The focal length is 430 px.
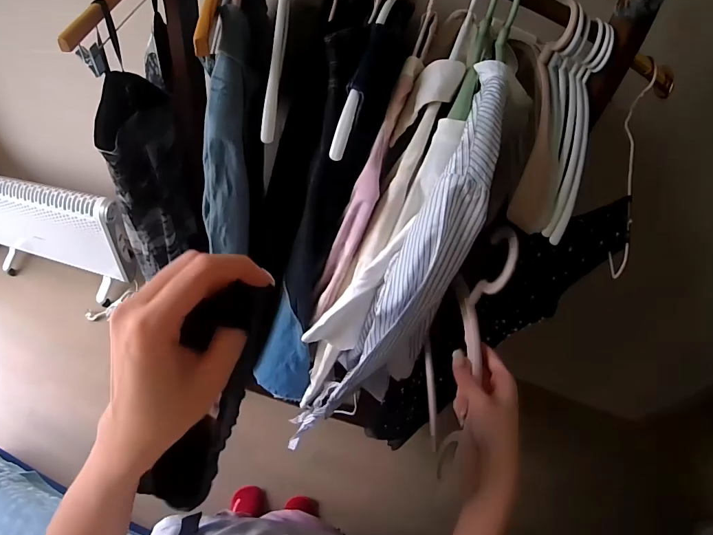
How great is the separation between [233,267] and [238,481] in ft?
4.128

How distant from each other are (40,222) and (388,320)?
131.8 cm

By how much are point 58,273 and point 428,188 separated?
162.3cm

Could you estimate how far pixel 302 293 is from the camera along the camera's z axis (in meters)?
0.622

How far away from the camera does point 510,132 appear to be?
0.482 metres

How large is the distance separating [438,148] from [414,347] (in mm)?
331

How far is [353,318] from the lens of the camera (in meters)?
0.598

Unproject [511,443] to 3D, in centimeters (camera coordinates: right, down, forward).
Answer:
(15.6, 15.7, 35.8)

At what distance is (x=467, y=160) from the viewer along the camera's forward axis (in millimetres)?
365

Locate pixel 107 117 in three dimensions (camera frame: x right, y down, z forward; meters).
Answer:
(-0.342, -0.224, 0.507)

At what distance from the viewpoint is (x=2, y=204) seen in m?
1.095

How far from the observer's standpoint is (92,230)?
1.161 meters

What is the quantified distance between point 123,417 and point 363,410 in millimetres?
1145

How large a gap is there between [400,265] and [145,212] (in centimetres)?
51.2

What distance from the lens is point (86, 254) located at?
127.3 cm

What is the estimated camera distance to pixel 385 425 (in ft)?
3.957

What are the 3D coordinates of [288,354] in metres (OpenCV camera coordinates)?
(-0.124, 0.163, 0.779)

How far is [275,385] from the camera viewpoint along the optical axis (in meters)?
0.890
